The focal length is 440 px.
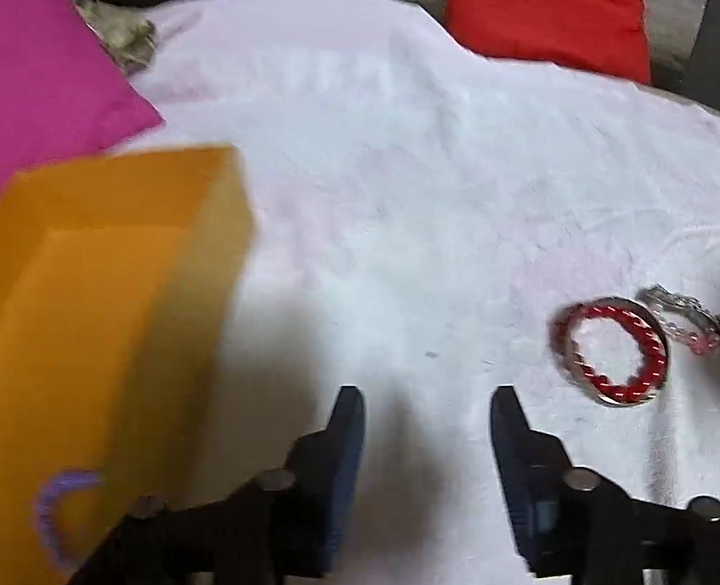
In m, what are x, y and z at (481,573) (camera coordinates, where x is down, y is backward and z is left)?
(0.111, -0.140, -0.044)

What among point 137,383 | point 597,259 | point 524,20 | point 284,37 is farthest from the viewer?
point 524,20

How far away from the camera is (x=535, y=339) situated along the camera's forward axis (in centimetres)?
21.2

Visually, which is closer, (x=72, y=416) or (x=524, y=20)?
(x=72, y=416)

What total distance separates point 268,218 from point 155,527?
23.6cm

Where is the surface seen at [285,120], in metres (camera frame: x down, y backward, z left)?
(-0.167, -0.400, 0.077)

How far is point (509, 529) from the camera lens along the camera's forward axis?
151 millimetres

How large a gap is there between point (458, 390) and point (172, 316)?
0.132 meters

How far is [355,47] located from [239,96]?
0.498 ft

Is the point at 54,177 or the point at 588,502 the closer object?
the point at 588,502

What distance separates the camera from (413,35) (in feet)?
1.558

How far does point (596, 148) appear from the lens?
345 mm

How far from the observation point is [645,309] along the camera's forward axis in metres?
0.204

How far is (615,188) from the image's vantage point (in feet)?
0.980

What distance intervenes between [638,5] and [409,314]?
2.766 feet

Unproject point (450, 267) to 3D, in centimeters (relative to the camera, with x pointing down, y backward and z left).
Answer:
(-1.5, -24.9, -5.3)

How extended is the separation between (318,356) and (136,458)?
103 millimetres

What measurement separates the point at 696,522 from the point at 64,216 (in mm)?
377

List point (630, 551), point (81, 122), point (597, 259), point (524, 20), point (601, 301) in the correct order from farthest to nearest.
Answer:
1. point (524, 20)
2. point (81, 122)
3. point (597, 259)
4. point (601, 301)
5. point (630, 551)

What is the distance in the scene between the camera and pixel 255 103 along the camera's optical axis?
1.460 ft

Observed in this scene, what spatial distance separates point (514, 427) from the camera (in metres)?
0.094

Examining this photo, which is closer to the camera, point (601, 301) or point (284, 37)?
point (601, 301)

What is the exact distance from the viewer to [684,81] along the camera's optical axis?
0.750 m
